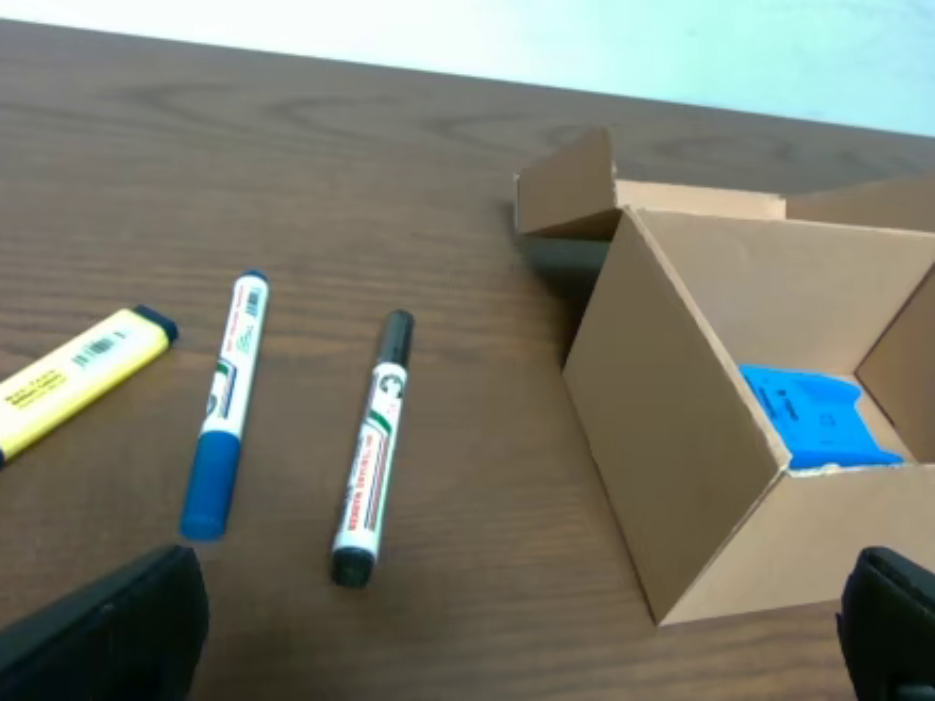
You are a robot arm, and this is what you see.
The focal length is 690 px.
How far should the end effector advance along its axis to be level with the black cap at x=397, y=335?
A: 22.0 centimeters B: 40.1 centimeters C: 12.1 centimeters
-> A
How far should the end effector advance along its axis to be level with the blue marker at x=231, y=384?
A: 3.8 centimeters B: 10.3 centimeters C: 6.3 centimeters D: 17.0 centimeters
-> D
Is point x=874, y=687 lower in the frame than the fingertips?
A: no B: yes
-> B
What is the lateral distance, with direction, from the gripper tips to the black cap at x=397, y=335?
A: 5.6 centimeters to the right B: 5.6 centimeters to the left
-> B
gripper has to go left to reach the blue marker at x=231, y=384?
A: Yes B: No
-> A
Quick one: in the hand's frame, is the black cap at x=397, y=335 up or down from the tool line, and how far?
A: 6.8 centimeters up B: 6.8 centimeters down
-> B
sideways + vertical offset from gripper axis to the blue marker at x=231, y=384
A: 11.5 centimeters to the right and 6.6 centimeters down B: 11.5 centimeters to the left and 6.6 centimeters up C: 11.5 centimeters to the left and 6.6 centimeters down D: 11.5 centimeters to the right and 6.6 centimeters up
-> C
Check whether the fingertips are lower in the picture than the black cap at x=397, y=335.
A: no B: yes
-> B
